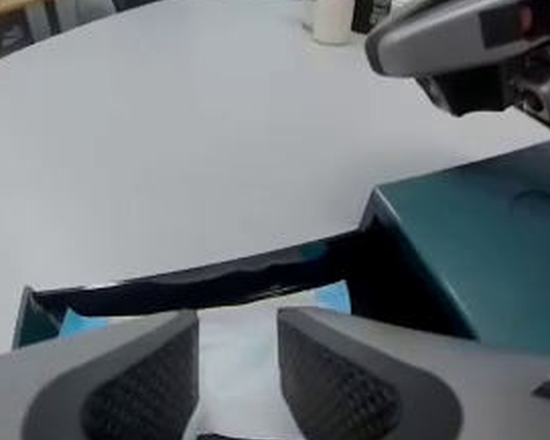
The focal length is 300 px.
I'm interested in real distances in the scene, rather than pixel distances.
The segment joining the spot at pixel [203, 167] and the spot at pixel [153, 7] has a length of 71 cm.
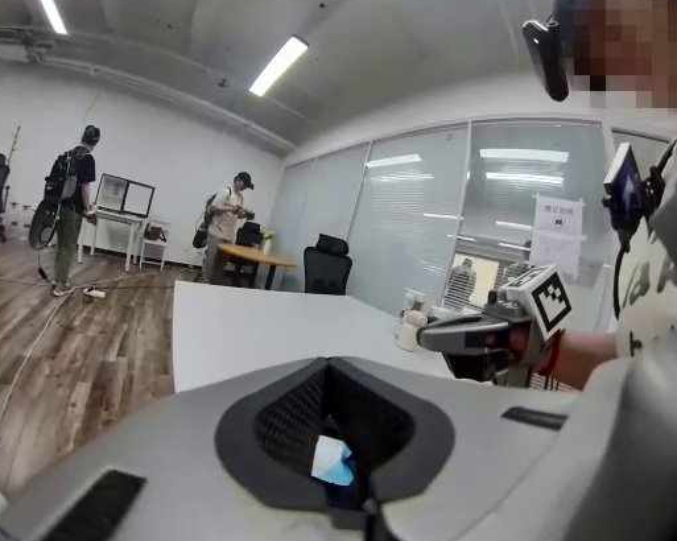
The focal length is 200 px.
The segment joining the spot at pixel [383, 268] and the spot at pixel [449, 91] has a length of 189 cm.
